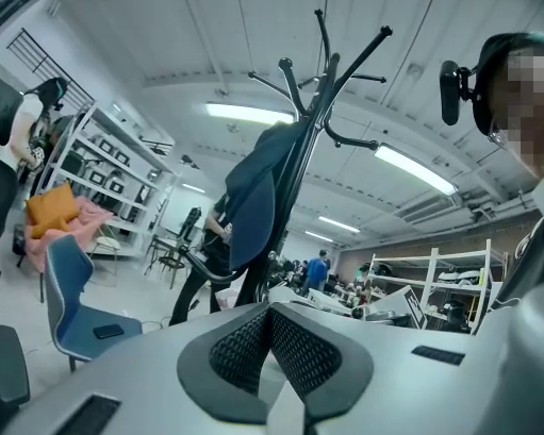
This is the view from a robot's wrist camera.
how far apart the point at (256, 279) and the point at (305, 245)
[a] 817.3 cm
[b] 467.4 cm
b
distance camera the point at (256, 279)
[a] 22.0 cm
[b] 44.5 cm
a
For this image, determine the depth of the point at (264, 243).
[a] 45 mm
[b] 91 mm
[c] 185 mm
c
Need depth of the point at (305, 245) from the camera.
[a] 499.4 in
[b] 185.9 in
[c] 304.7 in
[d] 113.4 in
b
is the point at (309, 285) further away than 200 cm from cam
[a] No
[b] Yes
b
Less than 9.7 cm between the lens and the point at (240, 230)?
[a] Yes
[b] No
b
